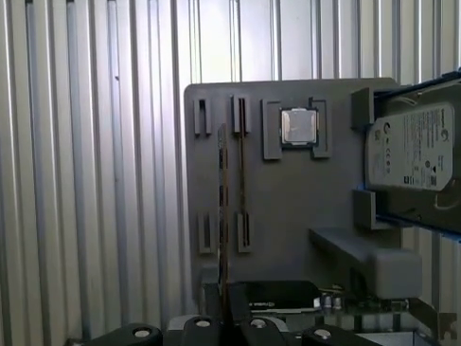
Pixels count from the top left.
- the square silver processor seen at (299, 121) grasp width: 0.033m
